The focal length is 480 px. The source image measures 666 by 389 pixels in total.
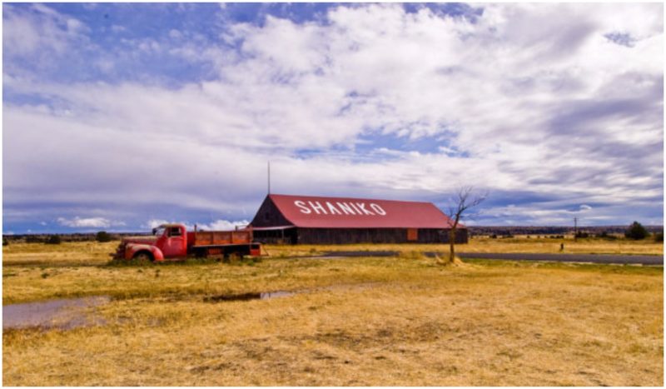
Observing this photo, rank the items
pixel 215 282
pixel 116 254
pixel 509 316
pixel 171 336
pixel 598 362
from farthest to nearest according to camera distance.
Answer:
pixel 116 254, pixel 215 282, pixel 509 316, pixel 171 336, pixel 598 362

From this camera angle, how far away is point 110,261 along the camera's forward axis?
2725cm

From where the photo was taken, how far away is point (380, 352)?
8180 millimetres

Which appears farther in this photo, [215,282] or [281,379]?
[215,282]

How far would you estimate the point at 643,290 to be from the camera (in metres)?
15.9

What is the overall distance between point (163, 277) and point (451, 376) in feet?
52.0

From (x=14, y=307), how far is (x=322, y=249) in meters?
34.5

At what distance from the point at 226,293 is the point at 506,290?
30.5 ft

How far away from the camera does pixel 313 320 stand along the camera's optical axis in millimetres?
11117

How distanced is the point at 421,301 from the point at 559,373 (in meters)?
6.75

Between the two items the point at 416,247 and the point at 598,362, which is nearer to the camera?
the point at 598,362

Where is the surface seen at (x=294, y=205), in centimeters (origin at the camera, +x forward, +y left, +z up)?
(5759, 463, -129)

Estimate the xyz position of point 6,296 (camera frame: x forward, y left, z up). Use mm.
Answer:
(15172, 10288, -3224)

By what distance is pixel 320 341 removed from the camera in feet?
29.6

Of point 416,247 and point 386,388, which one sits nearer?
point 386,388

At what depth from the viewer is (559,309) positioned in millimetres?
12383

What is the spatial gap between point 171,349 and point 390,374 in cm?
396

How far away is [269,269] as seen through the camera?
78.4 feet

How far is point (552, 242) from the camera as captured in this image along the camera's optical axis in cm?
6575

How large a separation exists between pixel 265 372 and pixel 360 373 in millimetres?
1383

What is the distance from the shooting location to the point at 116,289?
16.6 meters

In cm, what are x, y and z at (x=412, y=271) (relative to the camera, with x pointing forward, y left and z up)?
(2278, -376, -366)

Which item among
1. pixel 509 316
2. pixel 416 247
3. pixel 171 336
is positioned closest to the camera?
pixel 171 336
